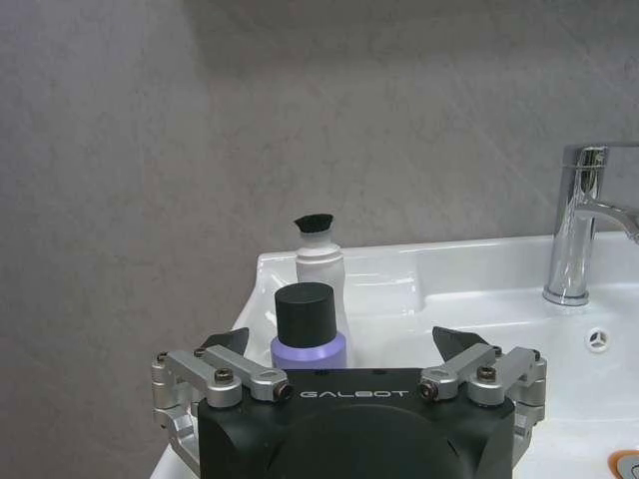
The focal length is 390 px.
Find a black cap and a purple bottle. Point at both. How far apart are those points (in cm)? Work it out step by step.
Black cap: at (305, 304), depth: about 21.5 cm
Purple bottle: at (310, 343), depth: about 21.6 cm
Difference in the image plane: about 2.2 cm
Depth difference = 21.6 - 21.5 = 0.1 cm
Straight-line distance = sqrt(difference in the image plane^2 + depth difference^2) = sqrt(2.2^2 + 0.1^2) = 2.2 cm
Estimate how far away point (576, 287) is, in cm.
47.8
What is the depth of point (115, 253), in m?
0.557
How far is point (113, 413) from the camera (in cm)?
61.6
